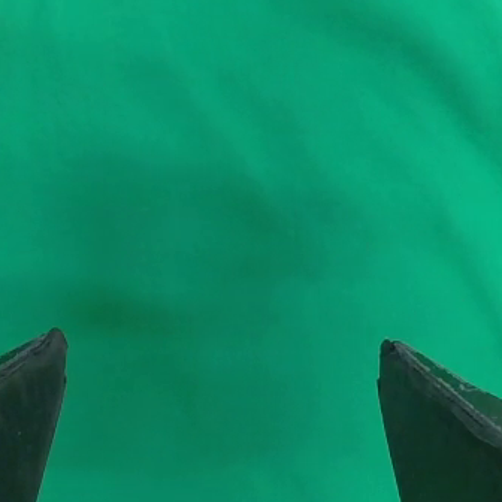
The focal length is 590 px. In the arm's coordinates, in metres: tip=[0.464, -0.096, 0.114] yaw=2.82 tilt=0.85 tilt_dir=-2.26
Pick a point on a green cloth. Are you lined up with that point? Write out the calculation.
Green cloth: pixel (235, 151)
Spot straight below the gripper: (140, 300)
Error right in the picture ~ 0.040 m
Error up in the picture ~ 0.062 m
Picture right, in the arm's axes = (cos(yaw), sin(yaw)) = (cos(2.82), sin(2.82)) = (-0.949, 0.316)
Picture up, in the arm's axes = (-sin(yaw), cos(yaw)) = (-0.316, -0.949)
Move = error right * picture right + error up * picture up = 0.040 * (-0.949, 0.316) + 0.062 * (-0.316, -0.949) = (-0.058, -0.046) m
Target = tip + move = (0.464, -0.096) + (-0.058, -0.046) = (0.406, -0.142) m
Distance to move = sqrt((-0.058)**2 + (-0.046)**2) = 0.074 m
Lined up (within 0.02 m)? 0.074 >= 0.02, so no
